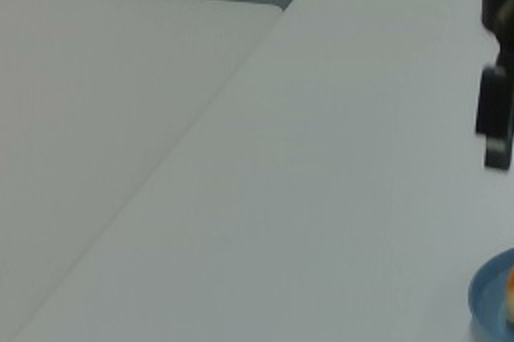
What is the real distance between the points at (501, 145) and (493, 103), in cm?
4.8
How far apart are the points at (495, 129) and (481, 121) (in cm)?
1.3
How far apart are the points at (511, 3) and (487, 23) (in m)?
0.033
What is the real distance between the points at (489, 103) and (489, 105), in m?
0.002
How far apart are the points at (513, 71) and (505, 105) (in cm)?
2.8
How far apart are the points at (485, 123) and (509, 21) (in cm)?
8.2
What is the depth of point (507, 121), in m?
0.970
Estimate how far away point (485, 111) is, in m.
0.978
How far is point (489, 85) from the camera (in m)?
0.963
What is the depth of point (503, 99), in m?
0.963
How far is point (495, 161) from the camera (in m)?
1.019
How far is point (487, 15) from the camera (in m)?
0.976
